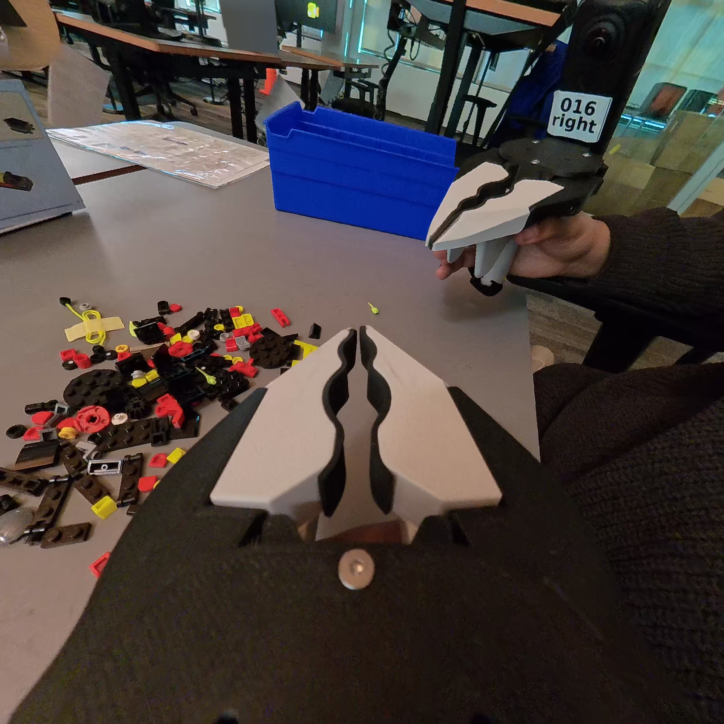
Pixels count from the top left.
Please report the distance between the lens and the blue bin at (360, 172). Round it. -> 39 centimetres
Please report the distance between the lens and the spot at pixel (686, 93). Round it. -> 362 centimetres
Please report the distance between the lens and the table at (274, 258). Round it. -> 35 centimetres
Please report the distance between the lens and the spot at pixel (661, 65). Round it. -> 375 centimetres
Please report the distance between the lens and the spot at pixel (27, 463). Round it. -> 16 centimetres
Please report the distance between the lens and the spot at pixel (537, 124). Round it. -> 162 centimetres
